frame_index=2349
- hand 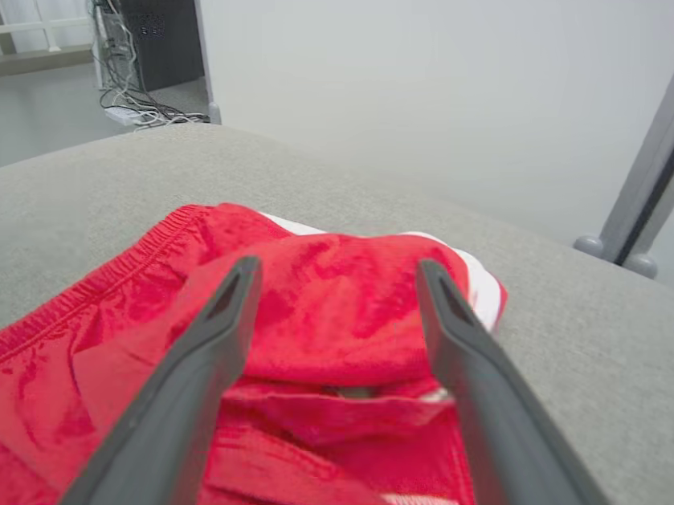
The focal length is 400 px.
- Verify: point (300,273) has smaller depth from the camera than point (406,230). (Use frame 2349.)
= yes
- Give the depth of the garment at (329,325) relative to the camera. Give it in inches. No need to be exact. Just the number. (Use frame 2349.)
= 7
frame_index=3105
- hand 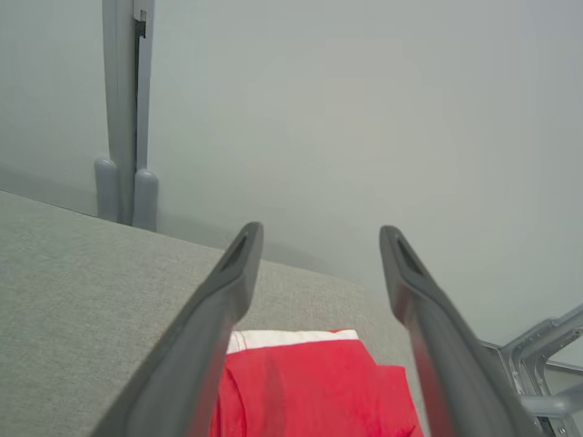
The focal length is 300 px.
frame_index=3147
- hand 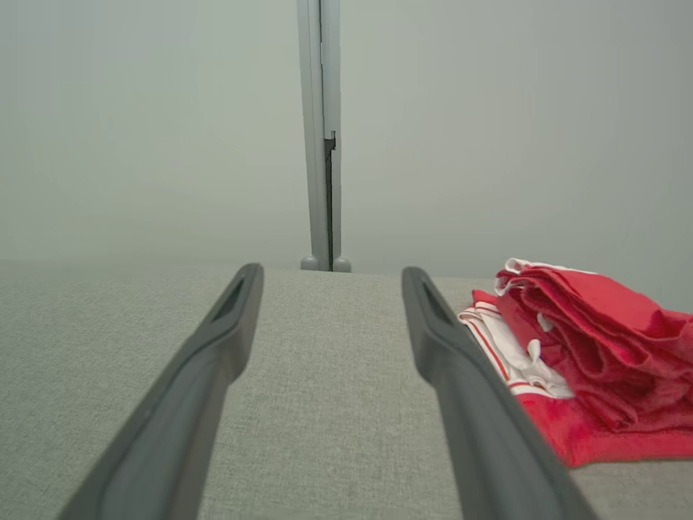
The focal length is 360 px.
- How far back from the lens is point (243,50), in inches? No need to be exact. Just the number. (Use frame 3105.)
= 17
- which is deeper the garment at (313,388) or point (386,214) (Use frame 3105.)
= point (386,214)
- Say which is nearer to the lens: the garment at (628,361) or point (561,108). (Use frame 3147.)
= garment at (628,361)
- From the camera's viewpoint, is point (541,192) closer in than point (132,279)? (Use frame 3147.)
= no
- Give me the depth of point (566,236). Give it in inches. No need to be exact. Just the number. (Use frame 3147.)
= 27
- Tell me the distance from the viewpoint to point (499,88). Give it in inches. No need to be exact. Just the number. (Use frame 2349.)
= 23
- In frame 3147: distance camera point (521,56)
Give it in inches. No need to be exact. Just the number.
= 22
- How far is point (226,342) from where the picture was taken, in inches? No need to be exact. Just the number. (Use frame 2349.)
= 3
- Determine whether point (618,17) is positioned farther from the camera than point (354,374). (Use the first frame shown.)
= yes
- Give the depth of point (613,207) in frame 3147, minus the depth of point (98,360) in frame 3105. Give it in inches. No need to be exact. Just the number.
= 17
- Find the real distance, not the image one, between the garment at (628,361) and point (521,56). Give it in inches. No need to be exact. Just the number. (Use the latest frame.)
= 21
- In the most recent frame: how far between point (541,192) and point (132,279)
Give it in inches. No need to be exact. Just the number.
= 27
